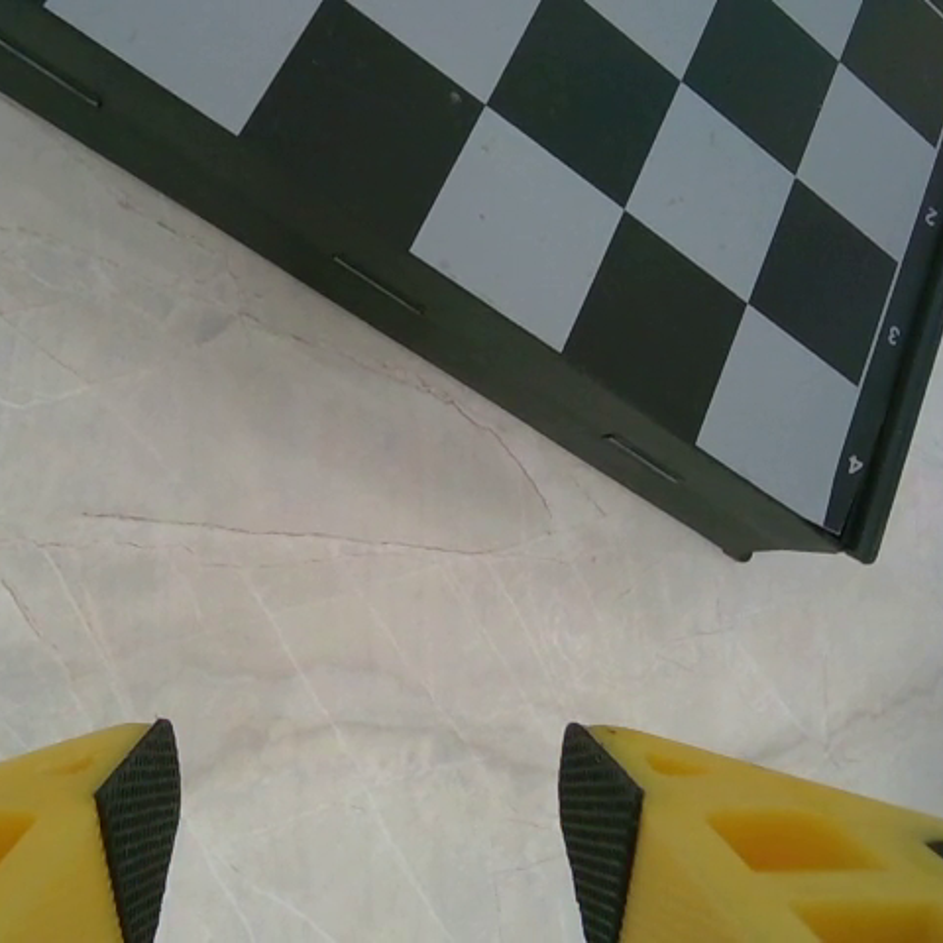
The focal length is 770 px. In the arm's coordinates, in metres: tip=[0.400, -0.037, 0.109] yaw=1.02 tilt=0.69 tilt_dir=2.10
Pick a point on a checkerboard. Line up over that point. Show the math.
Checkerboard: at (696, 191)
Spot straight below the gripper: (223, 683)
Gap right in the picture ≈ 0.101 m
Gap up in the picture ≈ 0.115 m
Picture right, in the arm's axes = (cos(yaw), sin(yaw)) = (cos(1.02), sin(1.02)) = (0.523, 0.852)
Picture up, in the arm's axes = (-sin(yaw), cos(yaw)) = (-0.852, 0.523)
Move = gap right · picture right + gap up · picture up = 0.101 · (0.523, 0.852) + 0.115 · (-0.852, 0.523) = (-0.045, 0.146) m
New position = tip + move = (0.400, -0.037) + (-0.045, 0.146) = (0.355, 0.109) m
Distance to move = √((-0.045)² + 0.146²) = 0.153 m
Lined up before the move (within 0.02 m)? 0.153 ≥ 0.02, so no
